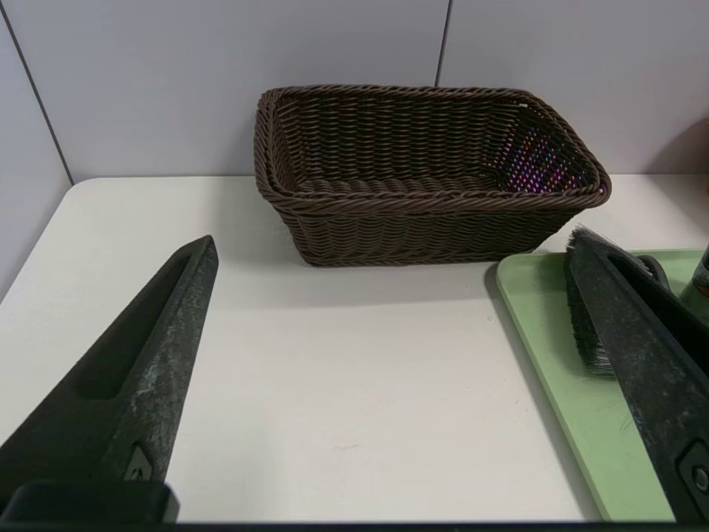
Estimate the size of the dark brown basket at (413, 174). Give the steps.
Actual size ≈ 29.4 cm
Edge pixels: (256, 175), (607, 175)
Size in the image = 607 − 256 = 351 px
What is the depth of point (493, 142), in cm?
53.8
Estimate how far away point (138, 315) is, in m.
0.088
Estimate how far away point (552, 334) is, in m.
0.394
